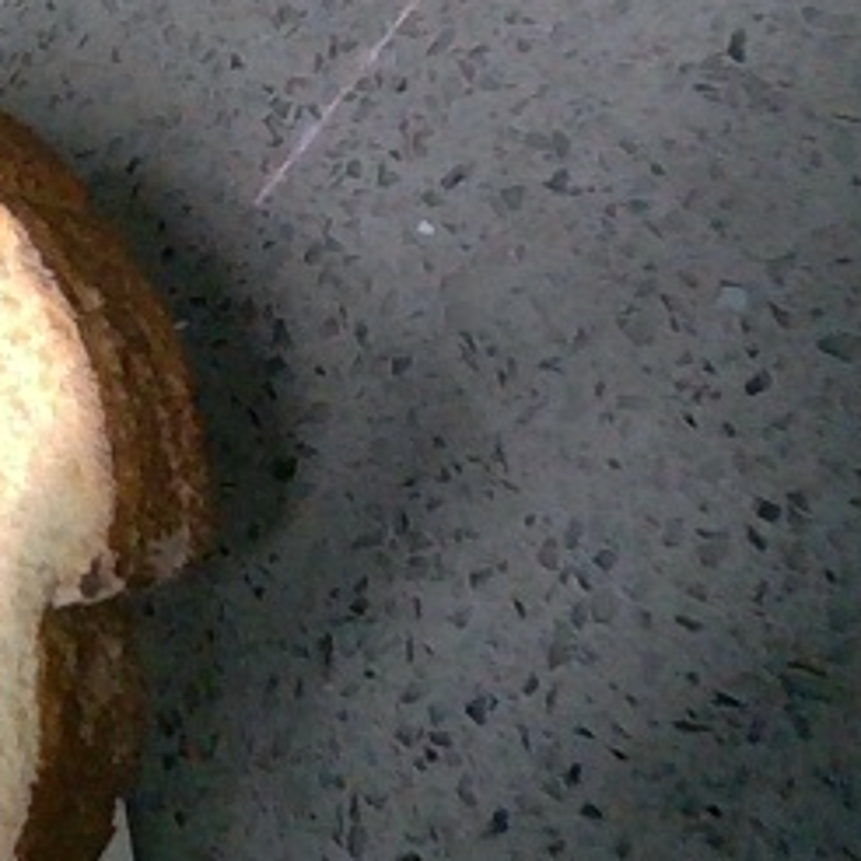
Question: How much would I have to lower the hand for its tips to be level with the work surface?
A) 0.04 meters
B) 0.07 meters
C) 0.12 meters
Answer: A

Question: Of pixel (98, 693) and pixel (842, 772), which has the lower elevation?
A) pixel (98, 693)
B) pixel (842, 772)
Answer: B

